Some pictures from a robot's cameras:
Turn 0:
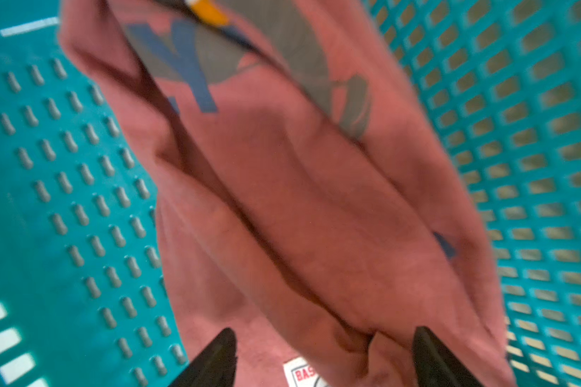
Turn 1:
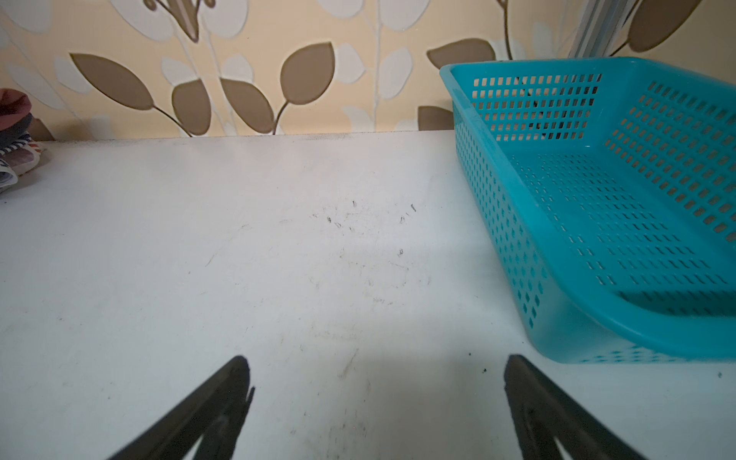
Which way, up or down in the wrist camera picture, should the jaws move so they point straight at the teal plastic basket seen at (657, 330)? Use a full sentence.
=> Seen from the hand camera, aiming at the teal plastic basket seen at (657, 330) calls for a shift up.
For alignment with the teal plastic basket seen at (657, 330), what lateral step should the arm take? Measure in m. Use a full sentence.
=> Lining my fingers up with the teal plastic basket seen at (657, 330) takes a sideways move of 0.096 m to the right.
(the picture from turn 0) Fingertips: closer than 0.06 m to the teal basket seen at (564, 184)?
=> no
